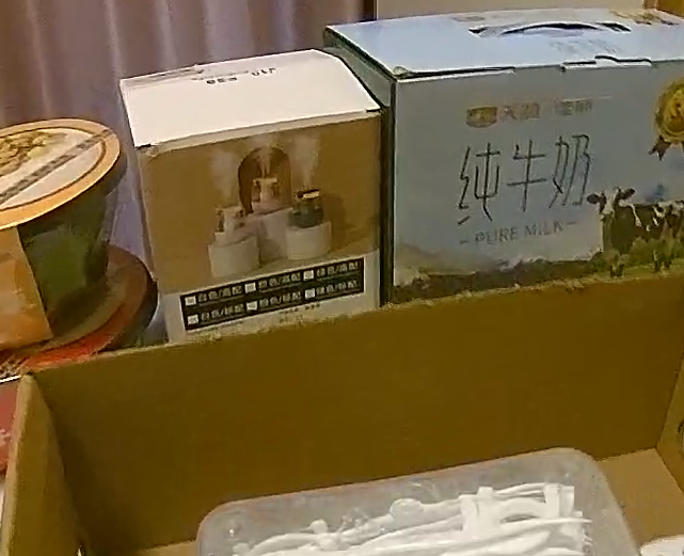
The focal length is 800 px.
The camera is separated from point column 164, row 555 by 39.3 centimeters.
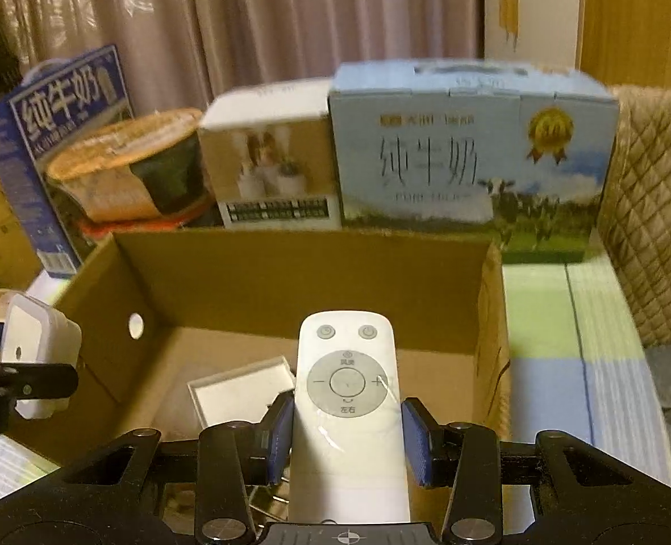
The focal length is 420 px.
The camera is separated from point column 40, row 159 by 41.8 centimeters.
